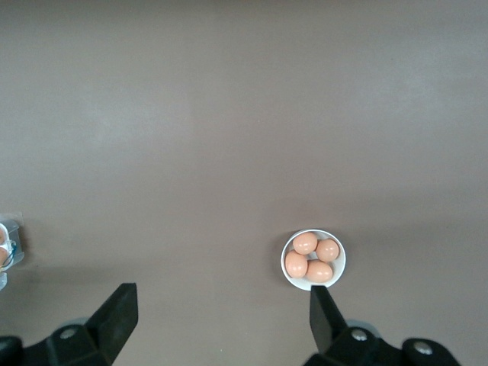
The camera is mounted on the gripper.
Along the tool's pointing axis, how far past the tip is the brown egg seen at column 295, row 262? Use millimeters. A rough figure will do. Digits only.
368

sideways move needed to align with the bowl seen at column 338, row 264? Use millimeters. A rough figure will do. Digits only. Positive means left.
-188

How deep is the topmost egg seen at column 306, row 242 relative to the fingertips, in the gripper's pointing direction? Use millimeters. A rough figure will do. Digits only.
365

What is the lateral distance, with direction, from the gripper tips to the topmost egg seen at column 306, row 242? Use millimeters. A rough figure will do. Digits only. Positive means left.
-124

How far away from the viewer does the bowl sit? Use millimeters. A rough figure will do. Digits only.
554

